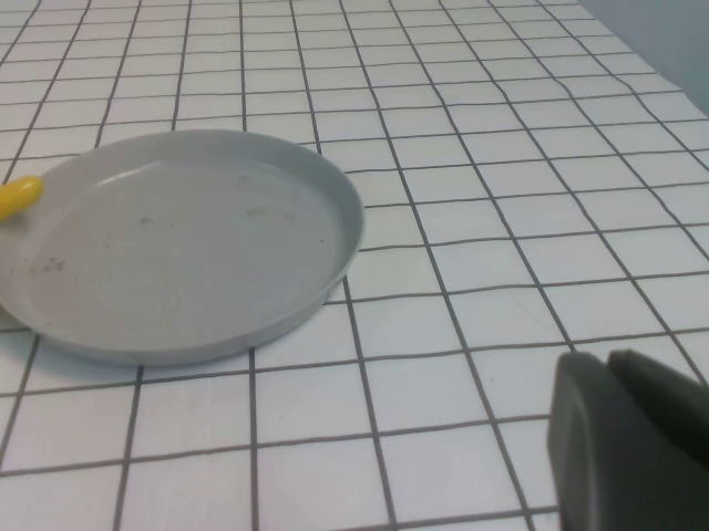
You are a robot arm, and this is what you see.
The camera's distance to the grey plate near (183, 245) comes out to 14.6 inches.
Out of pixel (96, 367) and pixel (412, 493), the one further from the camera is pixel (96, 367).
The depth at pixel (162, 340) is 12.4 inches.
Between pixel (162, 340) and the grey plate near (183, 245), the distance is 2.9 inches.
